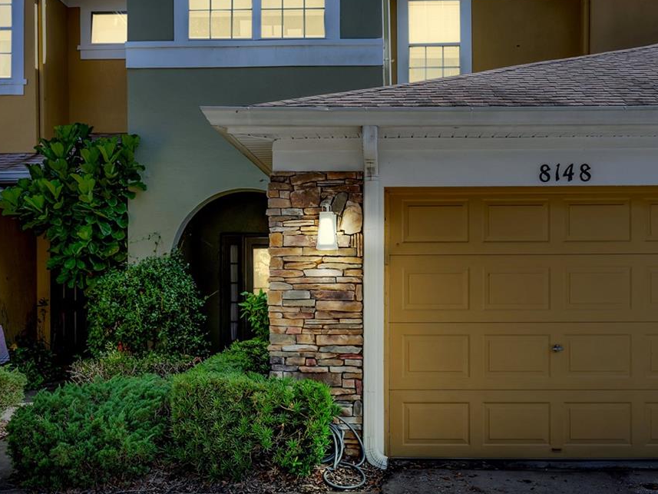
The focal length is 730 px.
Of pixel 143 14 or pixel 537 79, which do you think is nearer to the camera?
pixel 537 79

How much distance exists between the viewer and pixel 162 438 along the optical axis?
6.11m

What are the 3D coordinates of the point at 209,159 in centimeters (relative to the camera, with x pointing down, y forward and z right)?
(-128, 1090, -174)

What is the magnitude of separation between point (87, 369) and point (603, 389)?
19.4ft

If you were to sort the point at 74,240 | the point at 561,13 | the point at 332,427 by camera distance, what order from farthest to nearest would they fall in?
the point at 561,13
the point at 74,240
the point at 332,427

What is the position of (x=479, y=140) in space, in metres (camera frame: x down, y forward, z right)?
(-0.92, 6.28, 1.31)

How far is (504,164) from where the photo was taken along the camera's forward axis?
633 centimetres

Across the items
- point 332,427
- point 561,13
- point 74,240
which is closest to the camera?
point 332,427

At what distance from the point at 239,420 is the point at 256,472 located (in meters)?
0.48

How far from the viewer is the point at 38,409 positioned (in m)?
6.14

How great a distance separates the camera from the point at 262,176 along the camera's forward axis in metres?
10.9

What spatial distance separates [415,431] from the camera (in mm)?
6524

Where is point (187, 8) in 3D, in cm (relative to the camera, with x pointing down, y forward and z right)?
(-344, 1076, -202)

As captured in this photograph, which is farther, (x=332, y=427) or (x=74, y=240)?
(x=74, y=240)

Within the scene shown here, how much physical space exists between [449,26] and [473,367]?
8.34 meters

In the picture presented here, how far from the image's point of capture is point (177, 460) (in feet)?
19.7

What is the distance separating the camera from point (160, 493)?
579 cm

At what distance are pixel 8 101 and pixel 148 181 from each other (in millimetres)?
3401

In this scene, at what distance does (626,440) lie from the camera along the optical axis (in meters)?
6.35

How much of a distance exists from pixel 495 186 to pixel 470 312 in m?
1.15

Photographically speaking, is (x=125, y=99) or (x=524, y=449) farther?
(x=125, y=99)

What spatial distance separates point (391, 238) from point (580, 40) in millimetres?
8051

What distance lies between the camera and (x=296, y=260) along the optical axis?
6.42 meters
